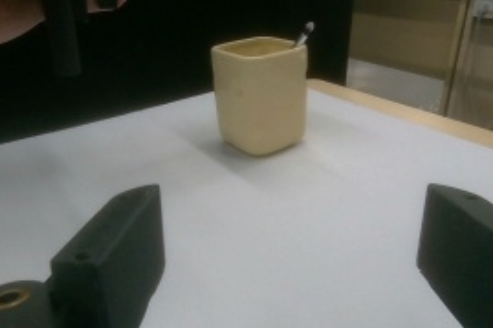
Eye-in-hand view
**how wide would u say the cup located at (x=261, y=66) is
Tell me briefly.**
The cup located at (x=261, y=66): about 9.8 centimeters.

**What depth would a depth sensor at the camera report for the cup located at (x=261, y=66)? Tell me briefly.**
Maybe 38.8 centimeters.

